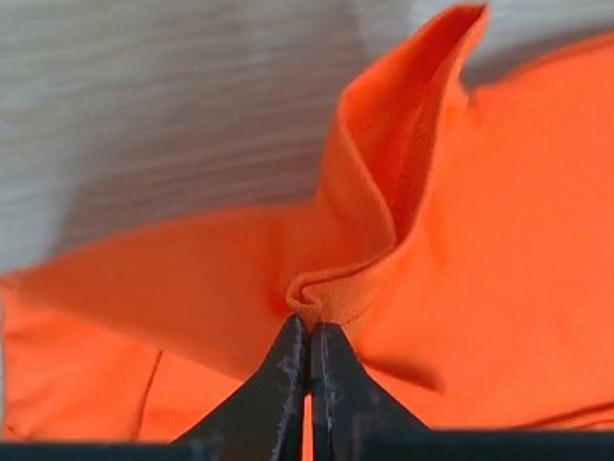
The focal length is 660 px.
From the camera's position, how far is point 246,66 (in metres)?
0.284

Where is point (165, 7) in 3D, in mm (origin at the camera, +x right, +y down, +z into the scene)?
(-58, -91, 274)

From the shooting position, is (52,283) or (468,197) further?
(468,197)

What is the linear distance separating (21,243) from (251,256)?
0.102 meters

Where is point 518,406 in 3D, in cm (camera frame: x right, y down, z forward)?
(11.3, 9.4, 34.5)

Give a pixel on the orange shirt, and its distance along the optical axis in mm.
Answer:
[596, 227], 320 mm

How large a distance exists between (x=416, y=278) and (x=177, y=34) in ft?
0.504

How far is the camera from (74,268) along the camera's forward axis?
0.288 meters

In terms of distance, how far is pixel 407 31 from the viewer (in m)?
0.287

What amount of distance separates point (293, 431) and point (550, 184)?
262 millimetres

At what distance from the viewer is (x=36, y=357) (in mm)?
300

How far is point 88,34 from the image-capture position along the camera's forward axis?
274 mm

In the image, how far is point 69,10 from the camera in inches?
10.66

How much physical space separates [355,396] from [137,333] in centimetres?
20.5

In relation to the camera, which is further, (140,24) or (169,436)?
(169,436)

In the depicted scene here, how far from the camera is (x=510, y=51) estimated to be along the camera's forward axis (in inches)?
11.59

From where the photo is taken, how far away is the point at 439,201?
0.308 meters

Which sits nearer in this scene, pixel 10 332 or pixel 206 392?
pixel 10 332
